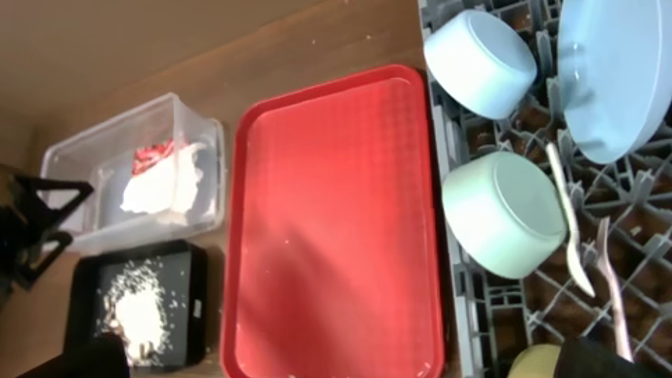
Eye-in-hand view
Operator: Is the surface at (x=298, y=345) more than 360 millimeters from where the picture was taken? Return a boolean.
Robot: true
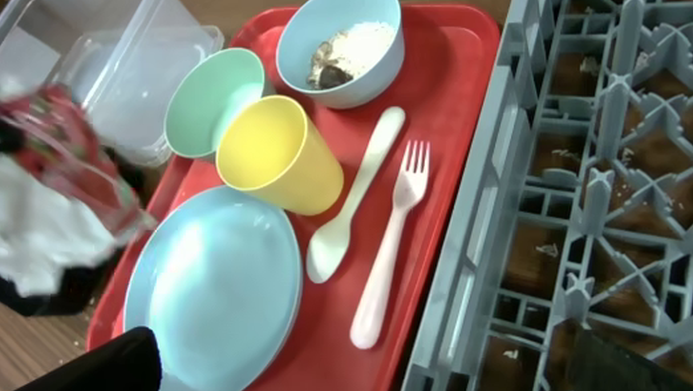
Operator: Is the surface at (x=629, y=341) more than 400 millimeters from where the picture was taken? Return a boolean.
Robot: false
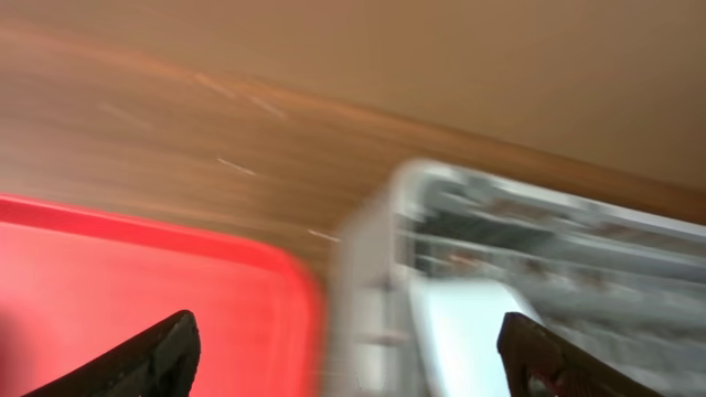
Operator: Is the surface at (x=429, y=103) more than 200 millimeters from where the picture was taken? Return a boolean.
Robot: true
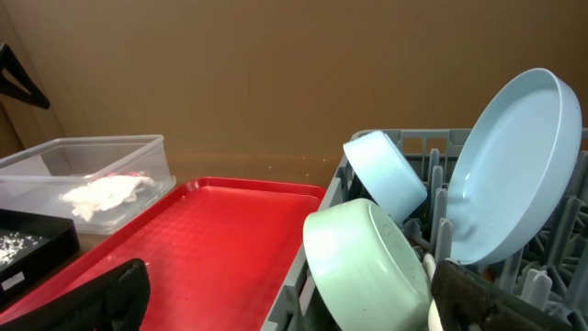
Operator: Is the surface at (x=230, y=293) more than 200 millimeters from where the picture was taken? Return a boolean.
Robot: true
